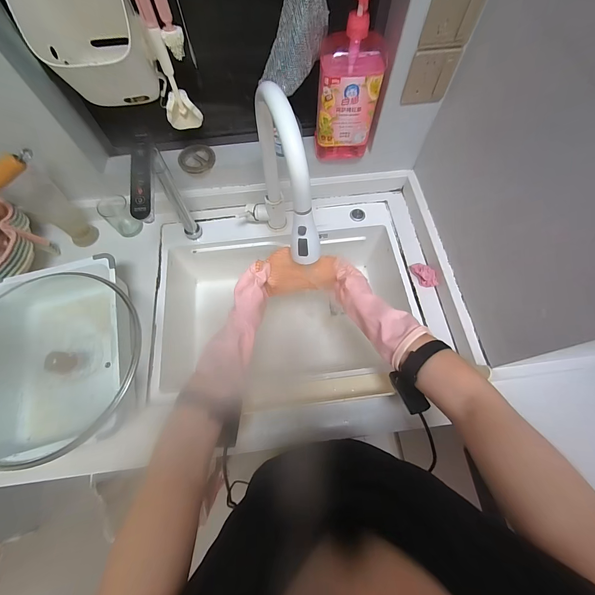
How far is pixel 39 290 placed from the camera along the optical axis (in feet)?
1.982

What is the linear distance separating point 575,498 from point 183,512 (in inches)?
13.15

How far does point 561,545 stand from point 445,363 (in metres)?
0.205

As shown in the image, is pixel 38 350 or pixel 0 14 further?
pixel 38 350

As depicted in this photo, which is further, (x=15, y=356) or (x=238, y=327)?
(x=15, y=356)

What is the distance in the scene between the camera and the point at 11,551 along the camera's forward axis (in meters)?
1.135

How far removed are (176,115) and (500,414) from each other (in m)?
0.712

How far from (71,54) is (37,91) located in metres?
0.087

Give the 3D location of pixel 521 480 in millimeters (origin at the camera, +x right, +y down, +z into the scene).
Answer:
(186, 152, 235)

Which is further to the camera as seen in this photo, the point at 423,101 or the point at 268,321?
the point at 268,321

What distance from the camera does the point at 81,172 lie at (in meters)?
0.626

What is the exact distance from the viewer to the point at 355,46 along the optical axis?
0.476 meters

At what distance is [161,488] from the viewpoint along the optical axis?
0.282 m

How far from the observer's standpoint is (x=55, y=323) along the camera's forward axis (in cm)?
63.6

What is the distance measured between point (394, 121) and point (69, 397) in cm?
92.0

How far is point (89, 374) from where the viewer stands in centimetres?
57.5

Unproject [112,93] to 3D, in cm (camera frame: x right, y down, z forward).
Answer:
(-31.9, -35.4, 49.0)

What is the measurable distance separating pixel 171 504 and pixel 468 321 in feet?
1.876

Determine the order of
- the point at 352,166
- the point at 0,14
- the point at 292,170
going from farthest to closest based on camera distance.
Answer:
1. the point at 352,166
2. the point at 0,14
3. the point at 292,170

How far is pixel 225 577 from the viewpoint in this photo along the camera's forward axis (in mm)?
451

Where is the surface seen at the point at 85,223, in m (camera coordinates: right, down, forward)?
(-0.518, -0.183, 0.695)

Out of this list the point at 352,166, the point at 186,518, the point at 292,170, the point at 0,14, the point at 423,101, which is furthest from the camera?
the point at 352,166

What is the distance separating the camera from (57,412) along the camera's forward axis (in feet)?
1.664
